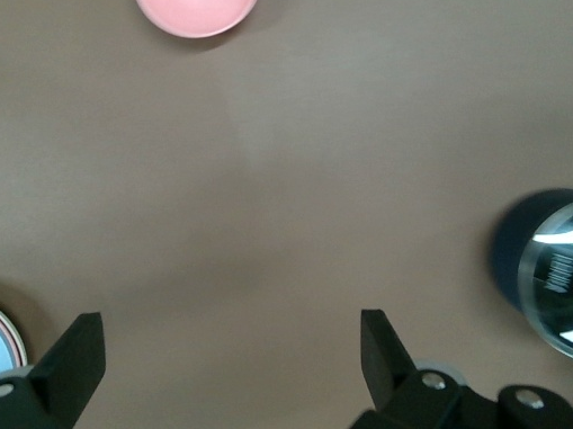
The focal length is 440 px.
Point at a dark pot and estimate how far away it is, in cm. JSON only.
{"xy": [562, 271], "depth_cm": 43.8}
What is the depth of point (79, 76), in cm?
52.7
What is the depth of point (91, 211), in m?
0.541
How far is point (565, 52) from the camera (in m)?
0.498
